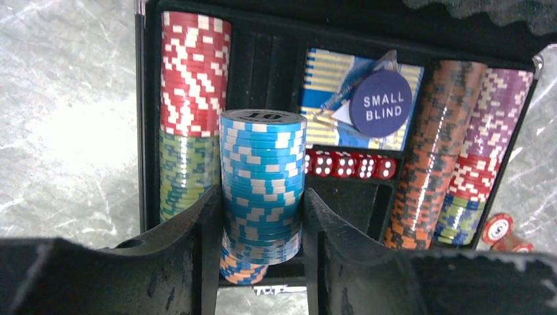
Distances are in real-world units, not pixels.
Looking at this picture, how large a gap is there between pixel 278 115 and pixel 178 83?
6.8 centimetres

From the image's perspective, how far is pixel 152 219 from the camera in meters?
0.194

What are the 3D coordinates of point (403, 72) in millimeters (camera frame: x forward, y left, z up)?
(206, -92, 63)

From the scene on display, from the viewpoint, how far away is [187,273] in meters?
0.083

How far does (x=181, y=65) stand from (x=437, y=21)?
0.166 metres

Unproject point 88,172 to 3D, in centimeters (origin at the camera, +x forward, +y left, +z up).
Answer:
(20.8, 14.1, -1.0)

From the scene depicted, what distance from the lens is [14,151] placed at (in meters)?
0.194

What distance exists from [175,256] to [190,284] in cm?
1.9

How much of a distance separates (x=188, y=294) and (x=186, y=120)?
107 mm

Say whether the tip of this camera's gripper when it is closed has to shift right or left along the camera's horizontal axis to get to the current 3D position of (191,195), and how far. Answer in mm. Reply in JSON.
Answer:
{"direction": "left", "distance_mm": 49}

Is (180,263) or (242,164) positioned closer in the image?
(180,263)

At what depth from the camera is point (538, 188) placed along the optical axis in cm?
31.3

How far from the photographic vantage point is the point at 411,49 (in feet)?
0.621

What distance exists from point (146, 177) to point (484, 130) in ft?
0.826

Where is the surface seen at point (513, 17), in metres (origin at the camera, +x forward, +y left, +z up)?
(0.188, -0.158, 0.095)

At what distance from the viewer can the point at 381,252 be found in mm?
68

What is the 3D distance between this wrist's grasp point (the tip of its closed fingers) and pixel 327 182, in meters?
0.107

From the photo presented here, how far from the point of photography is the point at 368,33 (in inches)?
7.08

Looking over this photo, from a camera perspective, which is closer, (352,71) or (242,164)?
(242,164)

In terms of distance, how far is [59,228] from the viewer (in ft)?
0.710

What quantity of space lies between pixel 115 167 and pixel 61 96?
0.059m

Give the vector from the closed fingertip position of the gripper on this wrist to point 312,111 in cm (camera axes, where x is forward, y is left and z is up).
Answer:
(5.0, -3.1, 5.1)

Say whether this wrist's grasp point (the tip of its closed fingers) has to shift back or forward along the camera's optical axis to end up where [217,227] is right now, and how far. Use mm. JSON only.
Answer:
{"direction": "back", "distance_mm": 25}

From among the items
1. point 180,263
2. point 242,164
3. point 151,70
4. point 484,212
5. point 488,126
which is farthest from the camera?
point 484,212

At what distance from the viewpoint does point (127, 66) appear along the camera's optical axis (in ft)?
0.632

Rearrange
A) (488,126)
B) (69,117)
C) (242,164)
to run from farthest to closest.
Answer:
(488,126), (69,117), (242,164)
